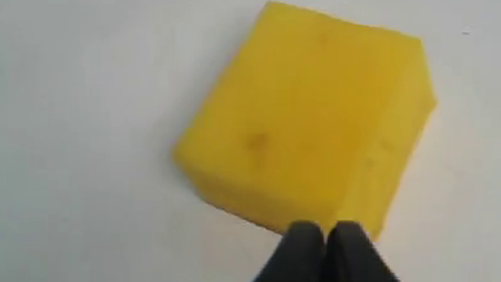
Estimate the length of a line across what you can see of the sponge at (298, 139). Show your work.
True size: about 12.6 cm
Opposite edges: (262, 226), (349, 22)
Apparent size = sqrt((349 - 262)^2 + (226 - 22)^2) = 222 px
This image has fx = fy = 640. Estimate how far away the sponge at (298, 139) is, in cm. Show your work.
Depth = focal length * true size / apparent size = 640 * 12.6 / 222 = 36.3 cm
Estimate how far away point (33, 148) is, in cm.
44.5
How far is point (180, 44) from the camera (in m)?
0.471
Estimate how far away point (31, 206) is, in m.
0.419
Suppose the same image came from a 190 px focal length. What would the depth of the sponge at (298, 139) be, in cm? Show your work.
Depth = focal length * true size / apparent size = 190 * 12.6 / 222 = 10.8 cm
